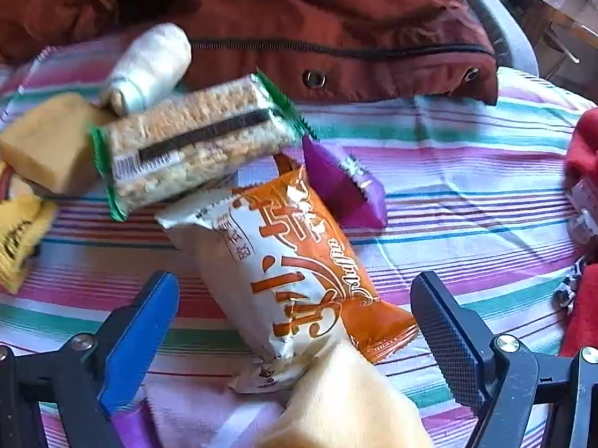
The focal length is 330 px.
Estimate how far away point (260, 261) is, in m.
0.117
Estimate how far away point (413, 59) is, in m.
0.226
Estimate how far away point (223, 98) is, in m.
0.168
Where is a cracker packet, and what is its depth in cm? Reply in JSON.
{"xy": [278, 265], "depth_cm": 11.7}
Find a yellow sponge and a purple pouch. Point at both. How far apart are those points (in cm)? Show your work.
Yellow sponge: pixel (350, 439), depth ≈ 7.9 cm
Purple pouch: pixel (353, 195), depth ≈ 14.4 cm
Gap across the image ≈ 7.5 cm
Depth gap = 14.4 − 7.9 = 6.5 cm
Distance = √(gap across the image² + depth gap²) = √(7.5² + 6.5²) = 9.9 cm
